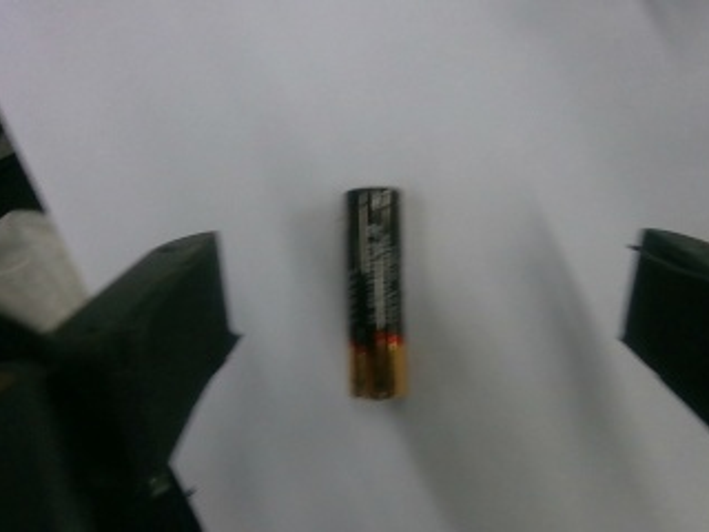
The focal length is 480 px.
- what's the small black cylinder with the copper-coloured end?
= It's a cylindrical household battery.
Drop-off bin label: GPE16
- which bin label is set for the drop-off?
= The drop-off bin label is GPE16.
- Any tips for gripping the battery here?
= Close the jaws gently across its sides and avoid denting the casing or bridging its two ends with metal.
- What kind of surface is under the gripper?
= It's a plain, pale white surface, like a tabletop.
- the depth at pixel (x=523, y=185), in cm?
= 12
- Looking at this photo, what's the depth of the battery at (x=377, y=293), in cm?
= 11
